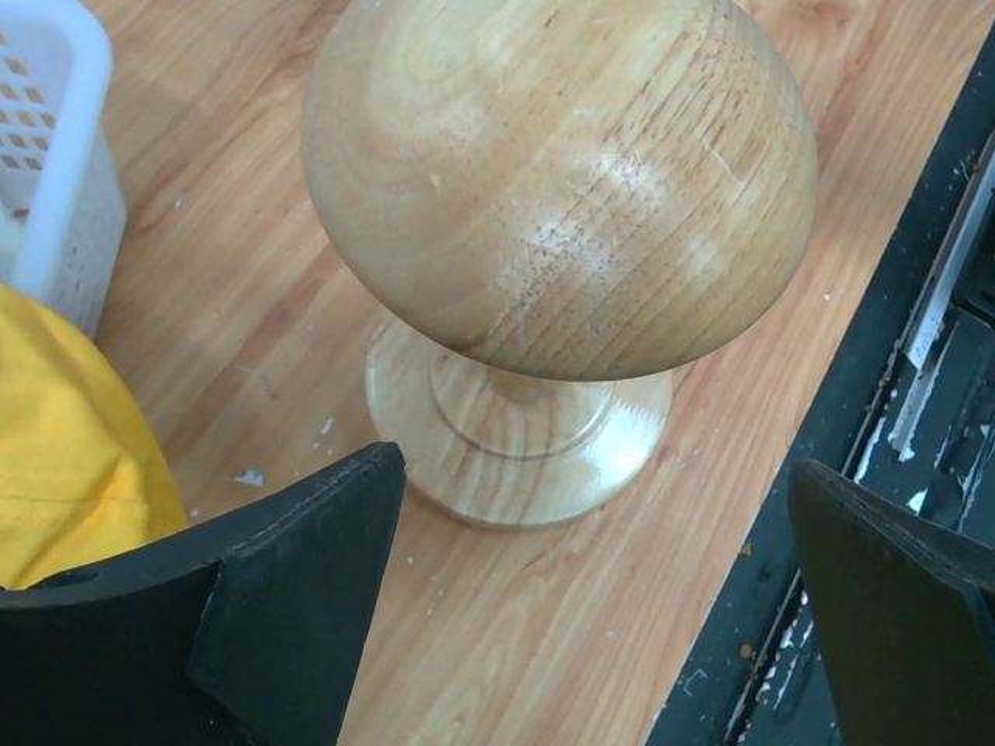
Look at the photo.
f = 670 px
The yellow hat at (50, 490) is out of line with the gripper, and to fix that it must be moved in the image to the right.
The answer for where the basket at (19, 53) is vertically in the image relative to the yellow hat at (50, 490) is up.
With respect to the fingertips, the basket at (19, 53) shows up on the left side of the frame.
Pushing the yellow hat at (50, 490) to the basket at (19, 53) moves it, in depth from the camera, farther
